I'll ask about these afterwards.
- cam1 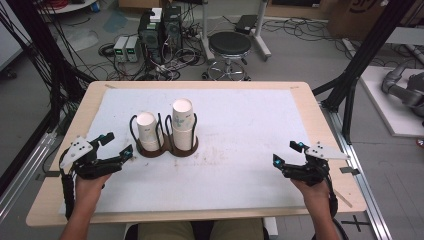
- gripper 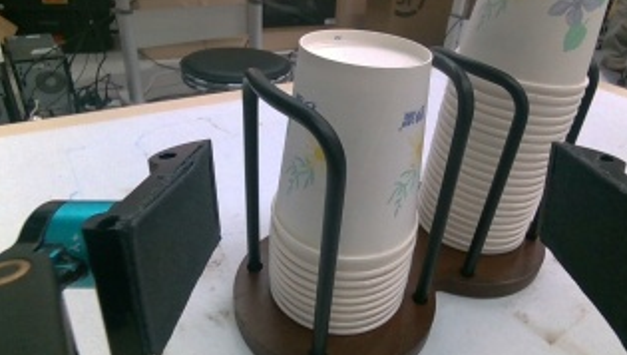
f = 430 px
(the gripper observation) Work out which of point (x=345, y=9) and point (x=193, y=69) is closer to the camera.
point (x=193, y=69)
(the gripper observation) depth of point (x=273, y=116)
approx. 44.4cm
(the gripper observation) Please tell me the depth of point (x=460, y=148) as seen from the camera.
approx. 18.0cm
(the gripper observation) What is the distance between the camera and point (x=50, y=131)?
approx. 38.8cm
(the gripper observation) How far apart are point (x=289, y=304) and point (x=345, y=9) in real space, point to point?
approx. 296.5cm
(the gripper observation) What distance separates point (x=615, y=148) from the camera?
approx. 42.6cm
